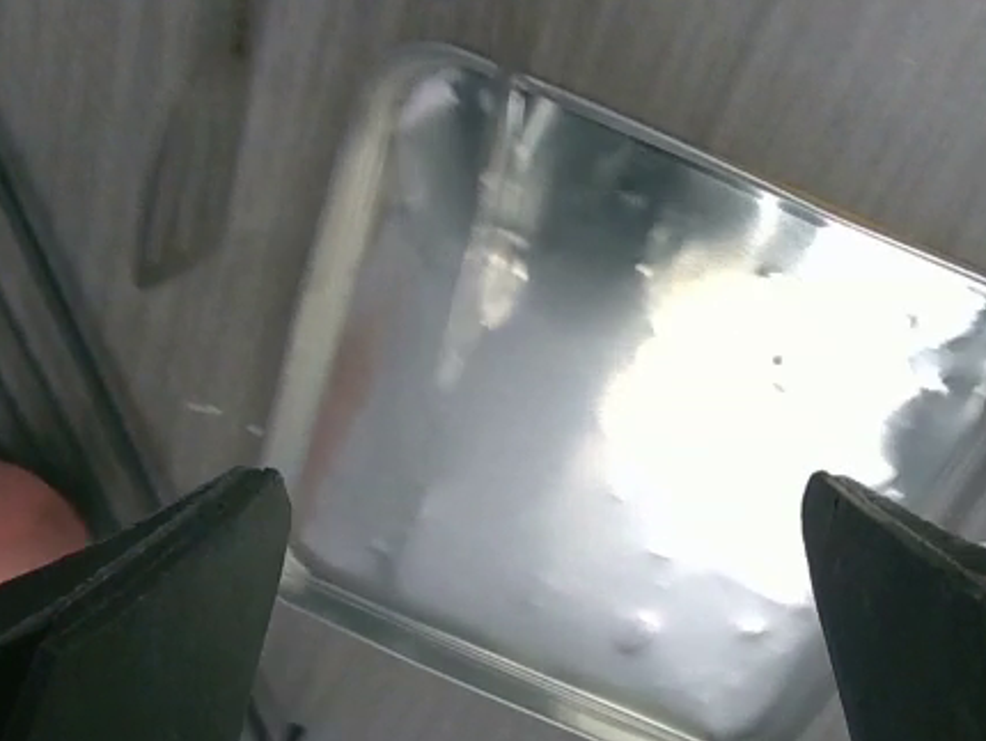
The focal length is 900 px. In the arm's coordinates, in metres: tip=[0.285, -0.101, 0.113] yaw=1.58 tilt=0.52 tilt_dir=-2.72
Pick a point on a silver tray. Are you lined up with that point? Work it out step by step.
Silver tray: at (574, 379)
Going straight down, the gripper lands at: (630, 303)
Offset right in the picture ≈ -0.015 m
Offset up in the picture ≈ -0.024 m
Picture right, in the arm's axes = (cos(yaw), sin(yaw)) = (cos(1.58), sin(1.58)) = (-0.009, 1.000)
Picture up, in the arm's axes = (-sin(yaw), cos(yaw)) = (-1.000, -0.009)
Move = offset right × picture right + offset up × picture up = -0.015 × (-0.009, 1.000) + (-0.024) × (-1.000, -0.009) = (0.024, -0.015) m
Goal = tip + move = (0.285, -0.101) + (0.024, -0.015) = (0.309, -0.116) m
Length of the move = √(0.024² + (-0.015)²) = 0.028 m
Lined up (within 0.02 m)? 0.028 ≥ 0.02, so no
